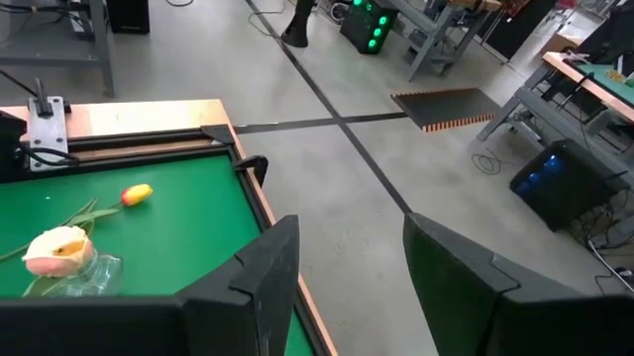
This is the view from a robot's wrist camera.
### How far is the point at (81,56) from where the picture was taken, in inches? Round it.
65 inches

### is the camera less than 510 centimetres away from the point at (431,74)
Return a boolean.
true

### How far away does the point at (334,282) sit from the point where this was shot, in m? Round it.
1.50 metres

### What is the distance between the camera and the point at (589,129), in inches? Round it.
90 inches

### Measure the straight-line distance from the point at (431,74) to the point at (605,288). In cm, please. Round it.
236 centimetres

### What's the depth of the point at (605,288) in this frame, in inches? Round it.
80 inches

